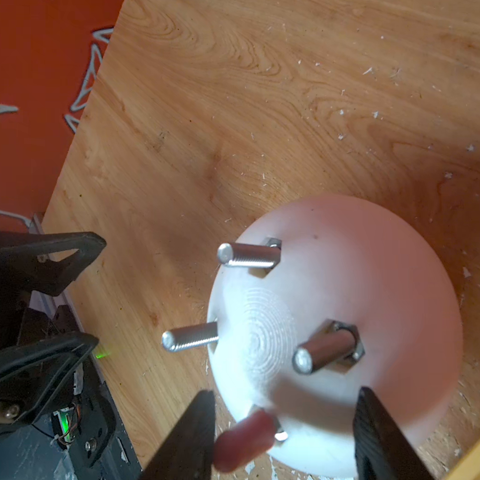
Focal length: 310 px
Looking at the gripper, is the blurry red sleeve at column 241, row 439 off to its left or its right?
left
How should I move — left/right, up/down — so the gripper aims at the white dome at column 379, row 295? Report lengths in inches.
right 1.2; up 0.9
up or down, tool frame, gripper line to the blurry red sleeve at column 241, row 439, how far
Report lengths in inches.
down 0.3
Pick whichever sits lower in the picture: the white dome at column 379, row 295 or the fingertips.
the fingertips
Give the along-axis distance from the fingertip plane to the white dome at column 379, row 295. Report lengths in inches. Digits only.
0.9
